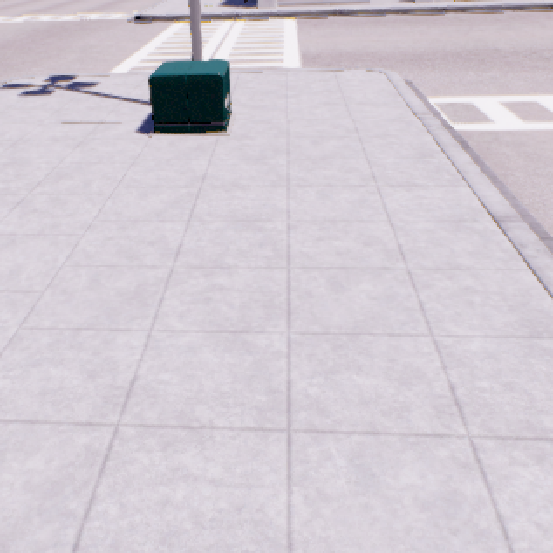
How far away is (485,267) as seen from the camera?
614 cm

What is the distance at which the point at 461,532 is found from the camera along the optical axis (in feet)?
10.4

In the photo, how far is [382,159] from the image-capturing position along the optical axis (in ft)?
30.7

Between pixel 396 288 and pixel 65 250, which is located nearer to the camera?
pixel 396 288

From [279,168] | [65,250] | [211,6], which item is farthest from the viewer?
[211,6]

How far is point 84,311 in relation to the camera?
5276 mm

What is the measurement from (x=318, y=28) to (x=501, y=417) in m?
24.9

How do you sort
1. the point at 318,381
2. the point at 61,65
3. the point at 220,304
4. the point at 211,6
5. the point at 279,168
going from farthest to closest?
the point at 211,6 > the point at 61,65 > the point at 279,168 > the point at 220,304 > the point at 318,381

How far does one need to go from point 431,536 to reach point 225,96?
9043 millimetres

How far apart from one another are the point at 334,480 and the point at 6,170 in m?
7.94

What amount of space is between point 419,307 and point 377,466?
6.98 ft

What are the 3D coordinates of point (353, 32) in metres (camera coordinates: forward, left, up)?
(24.93, -2.98, 9.66)

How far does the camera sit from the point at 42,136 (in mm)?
10785

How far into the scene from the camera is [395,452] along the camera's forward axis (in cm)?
374

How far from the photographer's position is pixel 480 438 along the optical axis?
3.88 metres

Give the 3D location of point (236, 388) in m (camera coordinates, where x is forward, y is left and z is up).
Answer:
(4.30, 0.32, -0.90)

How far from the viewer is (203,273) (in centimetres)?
599

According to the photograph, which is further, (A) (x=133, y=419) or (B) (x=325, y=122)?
(B) (x=325, y=122)

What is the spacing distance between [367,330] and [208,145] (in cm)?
609

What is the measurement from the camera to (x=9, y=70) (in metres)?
18.7

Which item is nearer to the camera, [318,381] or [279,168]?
[318,381]

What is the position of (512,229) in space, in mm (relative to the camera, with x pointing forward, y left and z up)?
(6944, -2716, 481)

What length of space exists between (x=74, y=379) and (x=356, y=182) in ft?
17.7
